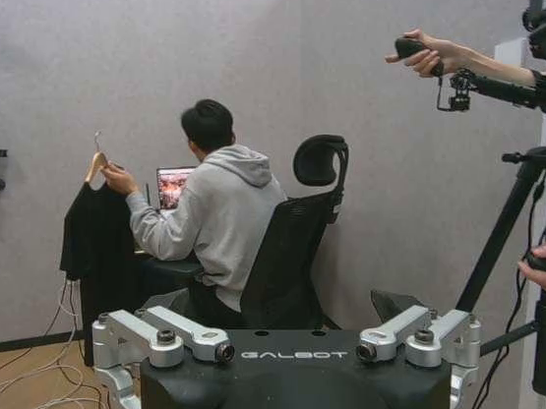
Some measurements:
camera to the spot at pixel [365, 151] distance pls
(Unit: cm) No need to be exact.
Roughly 181 cm.
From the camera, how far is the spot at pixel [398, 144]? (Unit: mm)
Around 1583 mm.
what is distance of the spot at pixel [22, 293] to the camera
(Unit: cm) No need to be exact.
It's roughly 207 cm from the lens.
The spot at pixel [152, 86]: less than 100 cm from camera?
No.
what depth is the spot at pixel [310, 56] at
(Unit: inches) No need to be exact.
Somewhere near 90 in.
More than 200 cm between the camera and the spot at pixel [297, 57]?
Yes.
